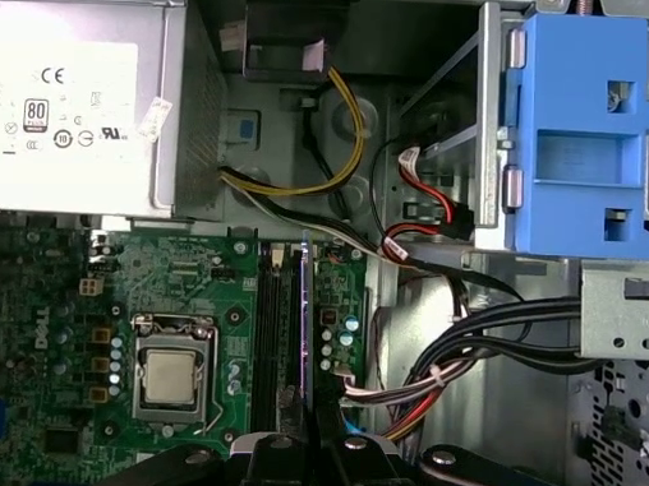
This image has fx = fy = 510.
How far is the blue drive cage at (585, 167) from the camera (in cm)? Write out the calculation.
Physical size ≈ 8.0 cm
Edge pixels: (585, 17), (585, 257)
Apparent size = 257 - 17 = 240 px
Depth = focal length * physical size / apparent size = 510 * 8.0 / 240 = 17.0 cm
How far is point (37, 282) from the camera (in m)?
0.32
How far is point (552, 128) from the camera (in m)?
0.17
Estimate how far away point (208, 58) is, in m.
0.24
